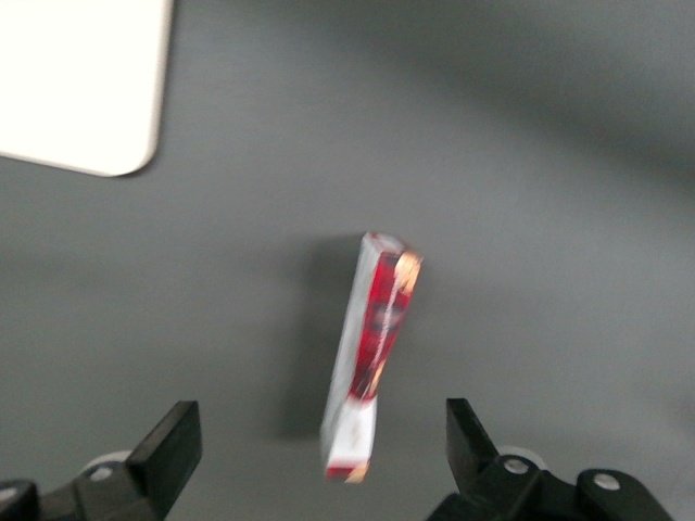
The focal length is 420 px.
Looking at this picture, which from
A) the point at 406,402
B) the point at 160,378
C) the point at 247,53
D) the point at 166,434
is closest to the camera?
the point at 166,434

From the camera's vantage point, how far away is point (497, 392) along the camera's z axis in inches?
21.23

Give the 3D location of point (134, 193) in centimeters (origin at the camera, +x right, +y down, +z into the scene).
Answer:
(-21.2, -7.1, 41.0)

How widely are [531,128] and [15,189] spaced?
52.5 centimetres

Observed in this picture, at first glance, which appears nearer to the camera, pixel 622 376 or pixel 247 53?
pixel 247 53

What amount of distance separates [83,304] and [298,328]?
223 mm

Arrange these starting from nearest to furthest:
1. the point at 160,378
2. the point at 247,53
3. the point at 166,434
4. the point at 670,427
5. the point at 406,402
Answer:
1. the point at 166,434
2. the point at 247,53
3. the point at 160,378
4. the point at 406,402
5. the point at 670,427

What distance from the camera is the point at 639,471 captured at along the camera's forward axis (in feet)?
2.002

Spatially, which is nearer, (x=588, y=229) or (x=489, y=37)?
(x=489, y=37)

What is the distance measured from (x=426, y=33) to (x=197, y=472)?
0.553m

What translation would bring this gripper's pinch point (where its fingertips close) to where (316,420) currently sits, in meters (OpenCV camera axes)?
(-0.029, 0.134, 0.344)

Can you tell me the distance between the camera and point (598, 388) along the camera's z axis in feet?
1.842

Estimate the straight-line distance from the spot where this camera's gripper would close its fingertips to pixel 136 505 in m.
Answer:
0.084

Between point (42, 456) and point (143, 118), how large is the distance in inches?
15.24

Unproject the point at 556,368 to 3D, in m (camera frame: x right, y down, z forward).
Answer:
(0.267, 0.133, 0.543)

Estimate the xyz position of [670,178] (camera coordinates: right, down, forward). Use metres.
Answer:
(0.385, -0.106, 0.504)

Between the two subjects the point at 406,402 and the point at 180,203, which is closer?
the point at 180,203

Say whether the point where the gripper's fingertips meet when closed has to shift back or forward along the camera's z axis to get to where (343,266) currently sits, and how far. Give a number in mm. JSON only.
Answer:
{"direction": "forward", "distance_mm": 306}

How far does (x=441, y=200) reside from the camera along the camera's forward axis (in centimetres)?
47.1

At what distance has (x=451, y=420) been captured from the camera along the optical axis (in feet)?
0.446

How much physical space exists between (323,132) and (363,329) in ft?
0.666

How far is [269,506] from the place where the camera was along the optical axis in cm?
52.7

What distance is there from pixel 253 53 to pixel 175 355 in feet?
1.057

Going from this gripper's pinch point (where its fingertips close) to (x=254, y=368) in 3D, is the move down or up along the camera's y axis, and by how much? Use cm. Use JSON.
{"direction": "down", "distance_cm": 6.4}

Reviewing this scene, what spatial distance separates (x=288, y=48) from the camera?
405mm

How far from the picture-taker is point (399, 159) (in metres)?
0.451

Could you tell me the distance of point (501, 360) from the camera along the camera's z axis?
0.535 m
